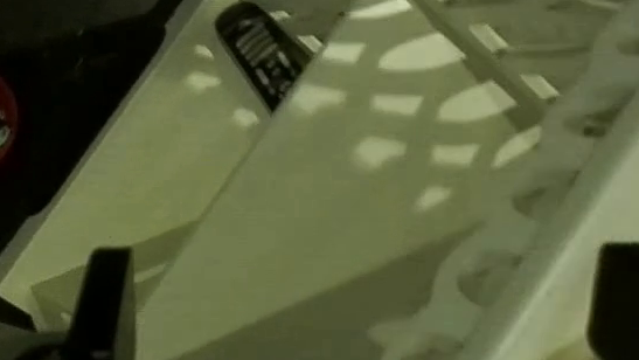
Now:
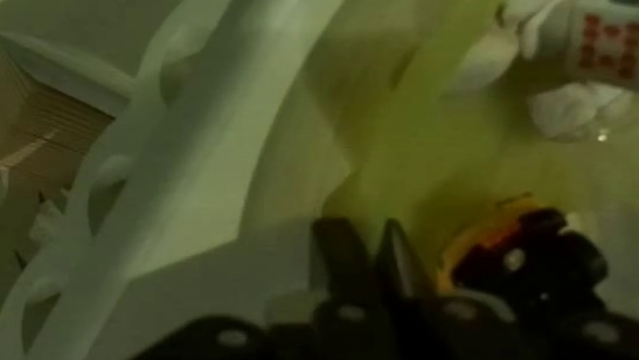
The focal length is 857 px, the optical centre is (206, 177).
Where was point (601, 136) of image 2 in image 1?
out of view
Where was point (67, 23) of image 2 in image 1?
out of view
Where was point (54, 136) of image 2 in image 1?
out of view
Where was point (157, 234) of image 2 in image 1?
out of view
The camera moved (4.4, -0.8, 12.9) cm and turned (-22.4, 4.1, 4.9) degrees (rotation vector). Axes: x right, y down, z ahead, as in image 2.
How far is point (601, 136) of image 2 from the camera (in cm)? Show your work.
Match in image 1: out of view, so can't triangulate
Depth ~ 17.4 cm
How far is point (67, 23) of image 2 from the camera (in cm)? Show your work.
Match in image 1: out of view, so can't triangulate
Depth ~ 49.2 cm
